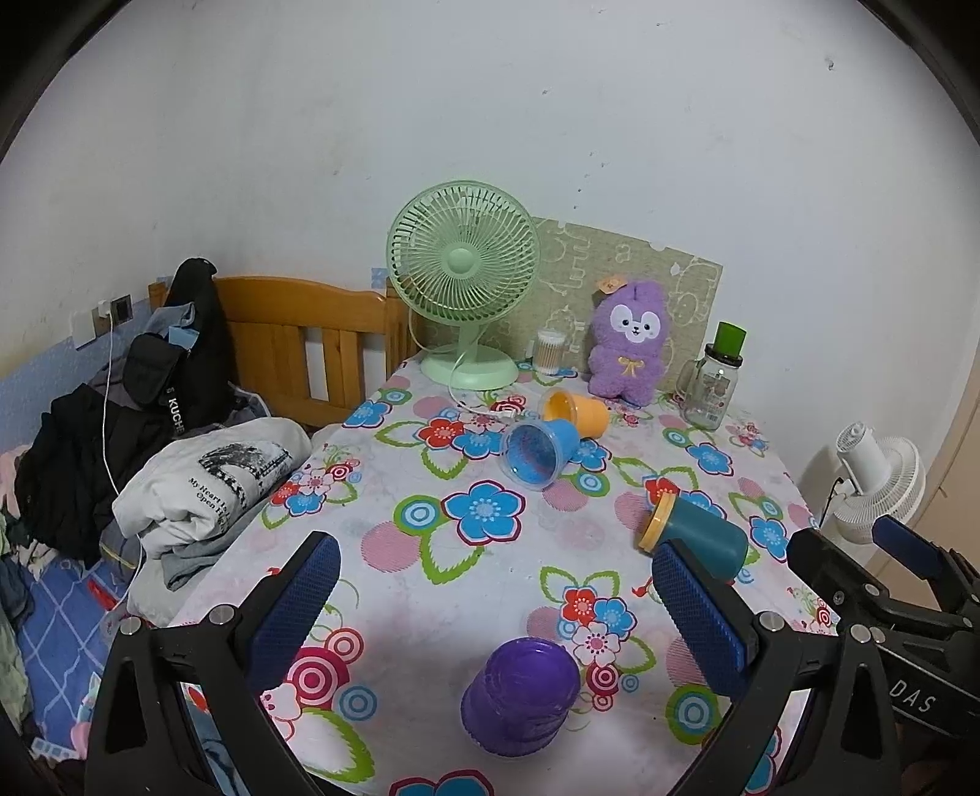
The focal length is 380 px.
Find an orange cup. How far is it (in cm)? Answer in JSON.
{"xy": [587, 413], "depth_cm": 47.7}
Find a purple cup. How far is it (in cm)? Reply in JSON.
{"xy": [515, 706], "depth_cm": 14.8}
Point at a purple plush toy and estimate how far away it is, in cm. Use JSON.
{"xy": [631, 324], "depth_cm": 60.2}
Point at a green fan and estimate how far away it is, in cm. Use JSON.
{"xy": [464, 241], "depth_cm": 46.0}
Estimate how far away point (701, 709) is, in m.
0.20
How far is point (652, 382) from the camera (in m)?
0.62
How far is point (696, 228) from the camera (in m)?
0.56
